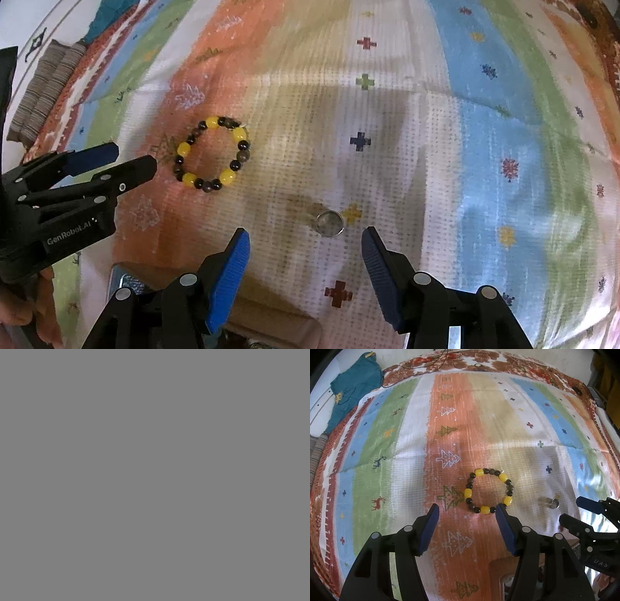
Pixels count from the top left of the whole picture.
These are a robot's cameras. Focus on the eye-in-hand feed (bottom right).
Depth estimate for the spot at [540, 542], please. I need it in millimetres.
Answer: 60mm from the camera.
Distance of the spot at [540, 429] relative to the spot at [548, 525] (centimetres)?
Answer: Estimated: 21.7cm.
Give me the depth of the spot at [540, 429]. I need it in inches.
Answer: Estimated at 9.2in.
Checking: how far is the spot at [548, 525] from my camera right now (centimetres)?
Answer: 16.0cm.
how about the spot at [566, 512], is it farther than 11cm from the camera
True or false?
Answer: true
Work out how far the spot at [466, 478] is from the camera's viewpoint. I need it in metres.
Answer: About 0.190m from the camera.
